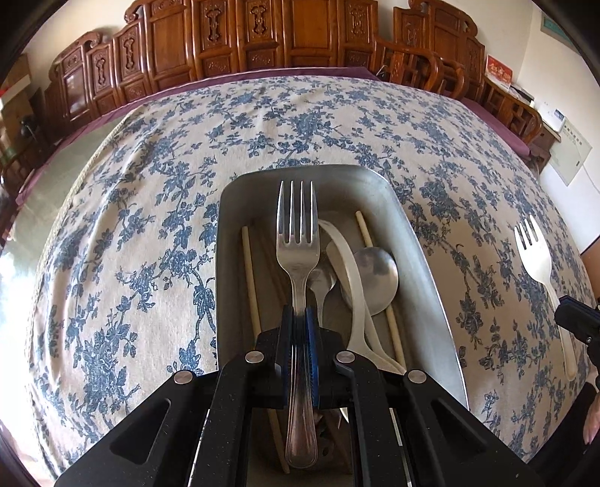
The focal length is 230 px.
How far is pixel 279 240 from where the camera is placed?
14.1 cm

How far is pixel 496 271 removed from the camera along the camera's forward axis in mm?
180

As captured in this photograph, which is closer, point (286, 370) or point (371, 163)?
point (286, 370)

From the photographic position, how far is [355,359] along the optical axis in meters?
0.077

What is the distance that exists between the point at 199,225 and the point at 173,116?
314 mm

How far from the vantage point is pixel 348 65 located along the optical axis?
2.814 feet

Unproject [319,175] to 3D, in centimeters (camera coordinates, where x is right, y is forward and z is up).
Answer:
(1.5, 16.9, 6.1)

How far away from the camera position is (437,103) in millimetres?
427

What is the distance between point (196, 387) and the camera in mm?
64

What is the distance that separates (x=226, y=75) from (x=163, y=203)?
101.2cm

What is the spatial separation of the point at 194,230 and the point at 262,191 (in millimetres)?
78

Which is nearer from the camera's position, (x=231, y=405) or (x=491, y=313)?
(x=231, y=405)

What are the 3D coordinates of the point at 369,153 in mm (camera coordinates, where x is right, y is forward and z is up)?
(88, 263, 128)

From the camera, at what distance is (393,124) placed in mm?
316

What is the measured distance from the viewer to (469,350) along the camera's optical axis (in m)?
0.142

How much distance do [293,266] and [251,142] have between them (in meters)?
0.211

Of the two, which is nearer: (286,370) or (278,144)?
(286,370)

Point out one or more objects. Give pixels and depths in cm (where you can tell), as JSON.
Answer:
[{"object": "white wall panel", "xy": [570, 155]}, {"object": "grey utensil bin", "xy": [423, 262], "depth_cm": 12.4}]
